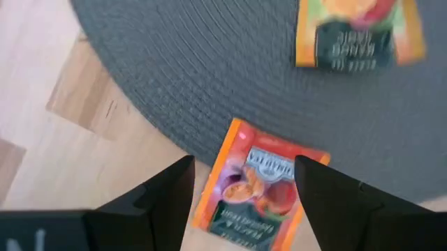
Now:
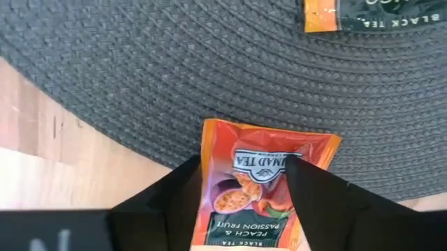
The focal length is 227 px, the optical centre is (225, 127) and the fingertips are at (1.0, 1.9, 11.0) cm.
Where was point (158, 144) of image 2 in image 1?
[184, 131]
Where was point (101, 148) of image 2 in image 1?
[139, 129]
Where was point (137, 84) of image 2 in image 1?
[179, 84]
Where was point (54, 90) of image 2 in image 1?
[121, 80]
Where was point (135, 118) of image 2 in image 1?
[171, 108]
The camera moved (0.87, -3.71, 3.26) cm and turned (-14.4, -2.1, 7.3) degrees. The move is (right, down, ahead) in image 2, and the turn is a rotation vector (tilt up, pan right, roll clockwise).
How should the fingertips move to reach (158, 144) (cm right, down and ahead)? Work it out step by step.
Same point in image 1: (184, 131)
Lens distortion: small
With the camera's turn undone = (184, 131) rotated by (14.4, 2.1, -7.3) degrees = (189, 78)
Disparity in y = 78 - 144 = -66 px
Pixels from centre = 78 - 127 = -49 px
Depth = (focal length * move down - pixels from centre * move ahead) / disparity = (227 * (-3.71) - (-49) * 3.26) / (-66) = (-842.17 - (-159.74)) / (-66) = -682.43 / (-66) = 10.3 cm
Right of the camera = (x - centre x) * depth / focal length = (158 - 225) * 10.3 / 227 = -3.0 cm
Down from the camera = (y - centre y) * depth / focal length = (144 - 127) * 10.3 / 227 = 0.8 cm
From the fingertips = (right, down, depth) - fingertips = (-3.0, 0.8, 10.3) - (1.0, 1.9, 11.0) = (-4.0, -1.1, -0.7) cm
Between the fingers? maybe
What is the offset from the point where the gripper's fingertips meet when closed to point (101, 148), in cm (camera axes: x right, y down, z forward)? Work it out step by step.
Same point in image 1: (139, 129)
Lens distortion: small
With the camera's turn undone = (139, 129) rotated by (14.4, 2.1, -7.3) degrees = (144, 82)
Disparity in y = 82 - 148 = -66 px
Pixels from centre = 82 - 127 = -45 px
Depth = (focal length * move down - pixels from centre * move ahead) / disparity = (227 * (-3.71) - (-45) * 3.26) / (-66) = (-842.17 - (-146.7)) / (-66) = -695.47 / (-66) = 10.5 cm
Right of the camera = (x - centre x) * depth / focal length = (101 - 225) * 10.5 / 227 = -5.7 cm
Down from the camera = (y - centre y) * depth / focal length = (148 - 127) * 10.5 / 227 = 1.0 cm
From the fingertips = (right, down, depth) - fingertips = (-5.7, 1.0, 10.5) - (1.0, 1.9, 11.0) = (-6.7, -0.9, -0.5) cm
Between the fingers? no
